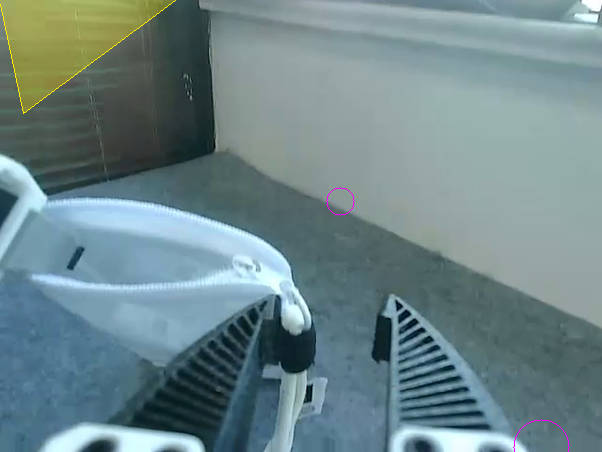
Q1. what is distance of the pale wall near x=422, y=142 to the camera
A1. 0.492 metres

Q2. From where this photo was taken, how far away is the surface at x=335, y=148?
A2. 0.587 metres

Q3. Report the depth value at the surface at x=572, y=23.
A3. 0.341 metres

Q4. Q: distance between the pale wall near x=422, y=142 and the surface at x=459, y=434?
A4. 0.450 metres

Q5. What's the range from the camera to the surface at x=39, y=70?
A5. 0.572 metres

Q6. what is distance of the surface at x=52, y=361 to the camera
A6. 0.351 metres

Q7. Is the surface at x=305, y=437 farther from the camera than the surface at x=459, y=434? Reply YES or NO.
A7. YES

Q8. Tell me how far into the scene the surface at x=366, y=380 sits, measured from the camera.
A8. 0.351 metres

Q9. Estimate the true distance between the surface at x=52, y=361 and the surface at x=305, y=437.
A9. 0.218 metres

